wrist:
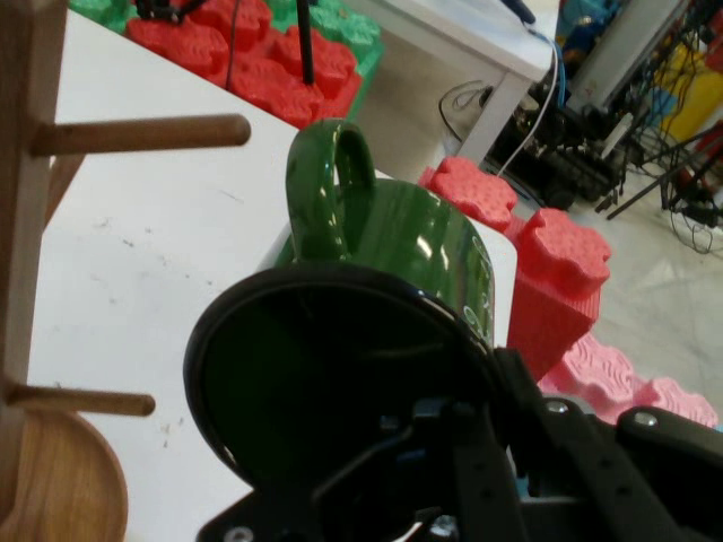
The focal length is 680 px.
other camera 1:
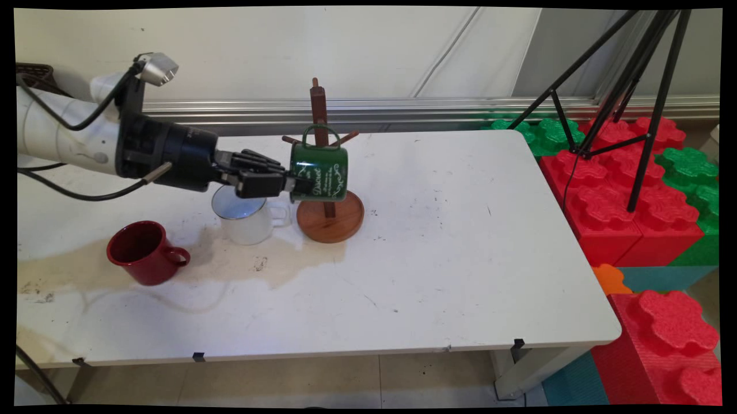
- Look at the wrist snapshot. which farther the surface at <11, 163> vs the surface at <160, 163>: surface at <160, 163>
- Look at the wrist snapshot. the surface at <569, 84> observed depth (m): 2.19
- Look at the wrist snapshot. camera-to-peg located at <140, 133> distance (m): 0.19
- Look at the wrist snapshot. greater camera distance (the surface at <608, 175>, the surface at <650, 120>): surface at <650, 120>
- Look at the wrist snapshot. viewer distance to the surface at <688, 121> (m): 2.77
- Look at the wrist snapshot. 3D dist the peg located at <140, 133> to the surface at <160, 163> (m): 0.49
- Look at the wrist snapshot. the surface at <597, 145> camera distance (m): 2.11
